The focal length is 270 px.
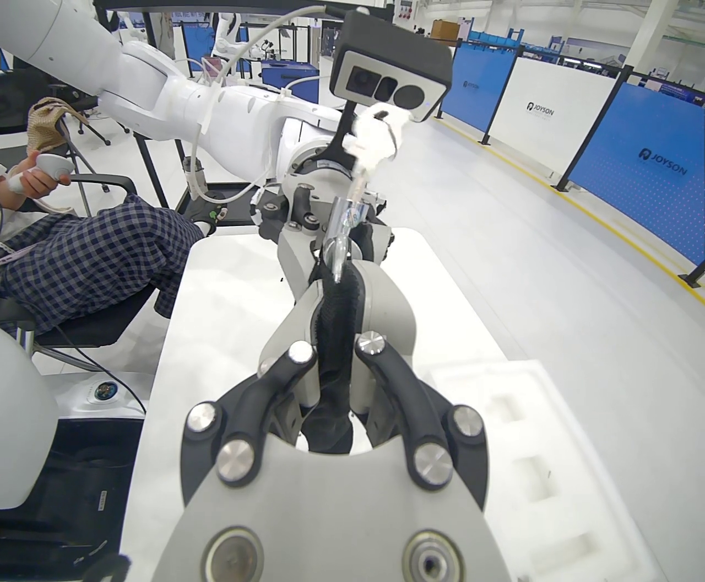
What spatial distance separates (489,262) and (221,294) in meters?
1.71

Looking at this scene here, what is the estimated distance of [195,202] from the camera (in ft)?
3.10

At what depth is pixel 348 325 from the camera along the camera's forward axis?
11.1 cm

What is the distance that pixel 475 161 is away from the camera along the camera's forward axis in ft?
10.53

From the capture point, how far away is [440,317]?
537 mm

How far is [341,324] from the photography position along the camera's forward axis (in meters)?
0.11

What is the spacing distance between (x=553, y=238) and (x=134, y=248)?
2.63 m

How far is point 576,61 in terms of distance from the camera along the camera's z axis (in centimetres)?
247.4

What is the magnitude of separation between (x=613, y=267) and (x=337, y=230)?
267.0 centimetres

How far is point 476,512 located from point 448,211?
2369mm

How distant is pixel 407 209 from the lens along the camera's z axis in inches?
83.64

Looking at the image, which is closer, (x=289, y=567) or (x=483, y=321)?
(x=289, y=567)

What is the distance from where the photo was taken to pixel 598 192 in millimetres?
2494

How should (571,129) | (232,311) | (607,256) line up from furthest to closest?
(571,129)
(607,256)
(232,311)

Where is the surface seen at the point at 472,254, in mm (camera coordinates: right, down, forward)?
(863, -181, 1776)

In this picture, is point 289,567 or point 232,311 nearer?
point 289,567

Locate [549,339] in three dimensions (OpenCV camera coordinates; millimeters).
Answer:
(1060, 303, 1315)
